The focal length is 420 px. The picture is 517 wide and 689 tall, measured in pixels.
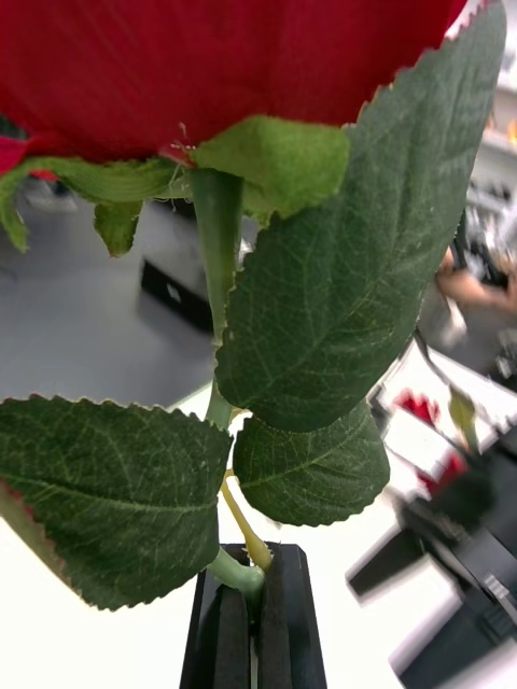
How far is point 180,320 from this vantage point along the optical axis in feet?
7.245

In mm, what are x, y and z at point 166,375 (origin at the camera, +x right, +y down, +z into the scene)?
(-385, 131, 1816)

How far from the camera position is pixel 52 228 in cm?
261.3

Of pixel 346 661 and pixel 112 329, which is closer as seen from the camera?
pixel 346 661

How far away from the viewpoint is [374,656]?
1.334 ft

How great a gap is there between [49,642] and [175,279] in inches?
77.10

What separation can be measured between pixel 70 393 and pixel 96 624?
1.323 m

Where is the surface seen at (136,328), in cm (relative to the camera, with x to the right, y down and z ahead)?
(-57.4, -7.6, 202.3)

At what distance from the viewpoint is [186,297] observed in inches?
85.85

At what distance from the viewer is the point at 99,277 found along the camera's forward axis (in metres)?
2.317

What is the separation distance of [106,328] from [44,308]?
0.295 metres

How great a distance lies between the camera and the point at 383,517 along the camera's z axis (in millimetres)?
556

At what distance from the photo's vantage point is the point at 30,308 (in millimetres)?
1898

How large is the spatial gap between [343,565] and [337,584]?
2.5cm

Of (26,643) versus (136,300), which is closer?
(26,643)

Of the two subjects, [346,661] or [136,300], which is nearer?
[346,661]

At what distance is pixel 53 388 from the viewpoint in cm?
155.4
